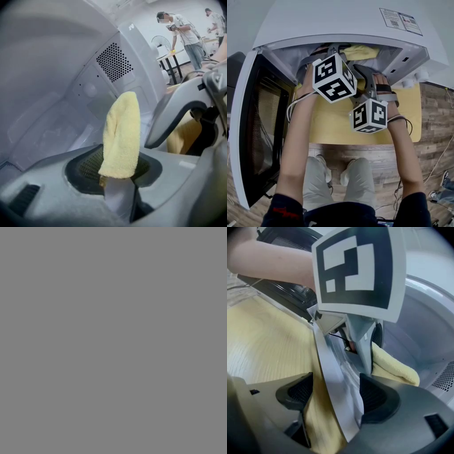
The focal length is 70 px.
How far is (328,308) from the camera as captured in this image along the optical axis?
0.063m

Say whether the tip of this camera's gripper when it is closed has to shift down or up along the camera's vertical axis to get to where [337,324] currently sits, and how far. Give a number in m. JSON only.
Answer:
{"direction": "up", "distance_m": 0.070}

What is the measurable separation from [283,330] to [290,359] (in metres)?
0.078

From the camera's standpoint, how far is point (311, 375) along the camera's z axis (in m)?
0.067

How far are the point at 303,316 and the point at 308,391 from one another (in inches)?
8.23

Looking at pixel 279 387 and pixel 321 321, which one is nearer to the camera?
pixel 279 387

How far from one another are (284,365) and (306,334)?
0.377 ft

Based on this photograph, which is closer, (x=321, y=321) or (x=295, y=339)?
(x=321, y=321)

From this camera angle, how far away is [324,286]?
53 mm

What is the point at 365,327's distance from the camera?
0.075m

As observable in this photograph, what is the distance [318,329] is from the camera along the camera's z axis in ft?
0.598

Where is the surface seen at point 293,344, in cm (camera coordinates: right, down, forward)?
(-10.1, 0.9, 12.2)

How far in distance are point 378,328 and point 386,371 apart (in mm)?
84

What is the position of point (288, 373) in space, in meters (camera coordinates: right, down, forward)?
(-0.080, 0.052, 0.082)

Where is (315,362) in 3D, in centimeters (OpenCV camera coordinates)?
(-5.5, 5.0, 13.9)

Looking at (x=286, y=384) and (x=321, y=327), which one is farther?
(x=321, y=327)

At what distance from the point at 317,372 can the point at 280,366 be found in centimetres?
7.1

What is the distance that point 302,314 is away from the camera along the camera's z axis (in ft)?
0.619

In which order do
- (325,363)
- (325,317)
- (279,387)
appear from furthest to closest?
(325,363)
(325,317)
(279,387)

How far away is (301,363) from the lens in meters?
0.112

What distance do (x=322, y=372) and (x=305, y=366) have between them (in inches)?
1.55

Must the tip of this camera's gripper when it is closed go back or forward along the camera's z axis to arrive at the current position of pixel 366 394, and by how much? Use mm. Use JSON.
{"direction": "back", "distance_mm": 52}

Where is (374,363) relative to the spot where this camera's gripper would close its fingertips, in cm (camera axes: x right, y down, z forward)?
(8.3, -1.0, 1.1)

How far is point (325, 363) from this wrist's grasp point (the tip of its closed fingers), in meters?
0.020

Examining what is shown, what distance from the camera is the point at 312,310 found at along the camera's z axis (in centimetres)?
12.5

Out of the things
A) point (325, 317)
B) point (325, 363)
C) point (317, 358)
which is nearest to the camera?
point (325, 317)

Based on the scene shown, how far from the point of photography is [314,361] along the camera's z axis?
140 mm
